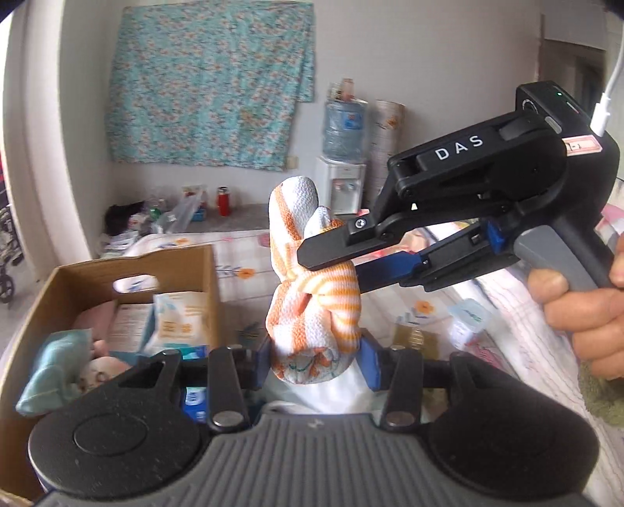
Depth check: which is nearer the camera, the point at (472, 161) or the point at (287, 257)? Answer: point at (472, 161)
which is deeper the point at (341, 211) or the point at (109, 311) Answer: point at (341, 211)
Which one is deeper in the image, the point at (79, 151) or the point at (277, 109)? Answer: point at (277, 109)
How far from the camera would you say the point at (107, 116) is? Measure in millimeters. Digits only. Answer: 1341
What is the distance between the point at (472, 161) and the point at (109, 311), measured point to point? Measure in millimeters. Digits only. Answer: 511
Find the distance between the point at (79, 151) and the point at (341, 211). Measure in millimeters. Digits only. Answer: 1700
